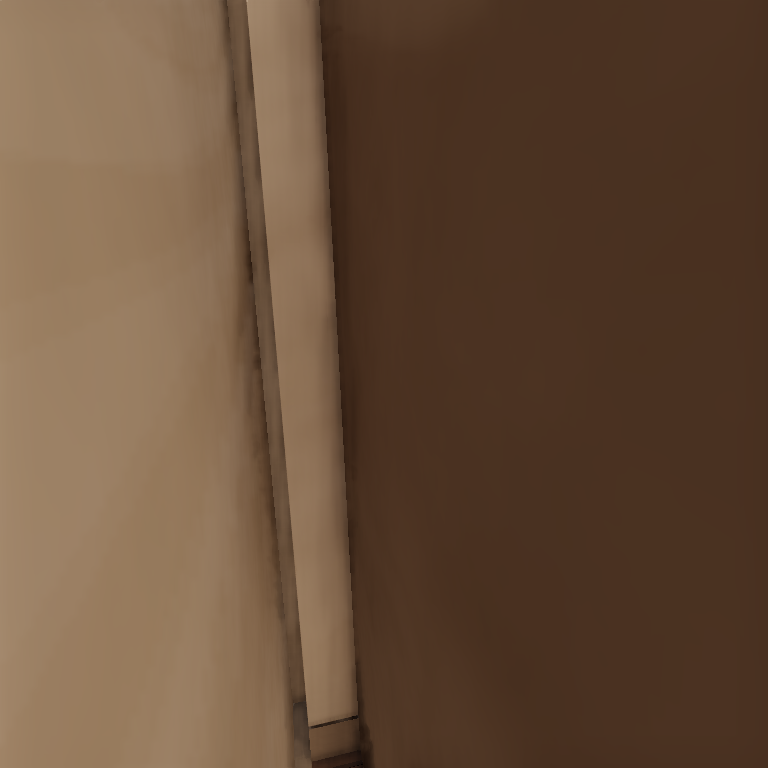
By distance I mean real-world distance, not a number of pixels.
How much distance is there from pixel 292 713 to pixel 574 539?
1.648 m

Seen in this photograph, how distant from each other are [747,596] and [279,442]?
128.3 centimetres

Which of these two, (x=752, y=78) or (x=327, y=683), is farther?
(x=327, y=683)

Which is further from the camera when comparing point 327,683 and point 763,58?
point 327,683

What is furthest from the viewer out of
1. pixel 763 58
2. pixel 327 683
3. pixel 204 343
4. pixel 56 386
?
pixel 327 683

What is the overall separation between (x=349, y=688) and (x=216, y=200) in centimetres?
137.9

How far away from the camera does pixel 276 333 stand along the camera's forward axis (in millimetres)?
1077

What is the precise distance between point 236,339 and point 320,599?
0.879m

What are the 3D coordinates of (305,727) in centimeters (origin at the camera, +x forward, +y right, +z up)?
(145.8, -25.5, -111.8)

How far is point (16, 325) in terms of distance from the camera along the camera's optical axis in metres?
0.126

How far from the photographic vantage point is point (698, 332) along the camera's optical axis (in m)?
0.141

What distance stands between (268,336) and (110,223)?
108.5 centimetres

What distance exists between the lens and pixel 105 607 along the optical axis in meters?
0.168

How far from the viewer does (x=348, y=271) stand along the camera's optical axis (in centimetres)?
84.8

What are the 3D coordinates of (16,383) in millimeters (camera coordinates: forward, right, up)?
(124, -102, 0)

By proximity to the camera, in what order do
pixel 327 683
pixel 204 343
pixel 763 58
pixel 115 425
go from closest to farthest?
1. pixel 763 58
2. pixel 115 425
3. pixel 204 343
4. pixel 327 683

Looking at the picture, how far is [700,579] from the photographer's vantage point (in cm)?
14.7

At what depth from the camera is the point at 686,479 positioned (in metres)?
0.149

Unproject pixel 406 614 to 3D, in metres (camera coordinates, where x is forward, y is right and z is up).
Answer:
(0.588, 0.030, -0.302)

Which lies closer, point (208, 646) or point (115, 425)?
point (115, 425)

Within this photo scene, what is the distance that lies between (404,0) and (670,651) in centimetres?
50.3

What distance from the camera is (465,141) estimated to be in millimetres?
297

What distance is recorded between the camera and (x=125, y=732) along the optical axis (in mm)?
176
